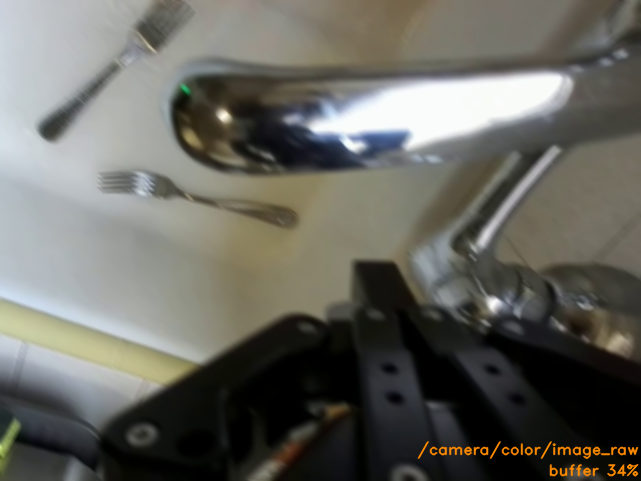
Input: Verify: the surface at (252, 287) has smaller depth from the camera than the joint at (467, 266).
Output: No
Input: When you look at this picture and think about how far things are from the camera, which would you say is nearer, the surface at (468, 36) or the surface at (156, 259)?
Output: The surface at (468, 36) is closest.
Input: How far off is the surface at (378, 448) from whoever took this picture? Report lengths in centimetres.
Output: I'd estimate 7.5 cm.
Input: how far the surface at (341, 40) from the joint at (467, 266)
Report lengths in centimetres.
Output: About 32.1 cm apart.
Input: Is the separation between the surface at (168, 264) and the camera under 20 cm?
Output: No
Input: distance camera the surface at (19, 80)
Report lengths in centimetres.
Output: The depth is 45.3 cm.
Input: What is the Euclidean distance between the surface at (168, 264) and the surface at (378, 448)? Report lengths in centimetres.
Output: approx 47.4 cm
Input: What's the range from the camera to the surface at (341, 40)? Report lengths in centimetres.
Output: Estimated at 46.1 cm.
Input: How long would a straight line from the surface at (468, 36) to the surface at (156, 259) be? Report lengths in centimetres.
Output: Straight line: 36.3 cm.
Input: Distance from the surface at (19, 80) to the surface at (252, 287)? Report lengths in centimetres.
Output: Close to 31.4 cm.
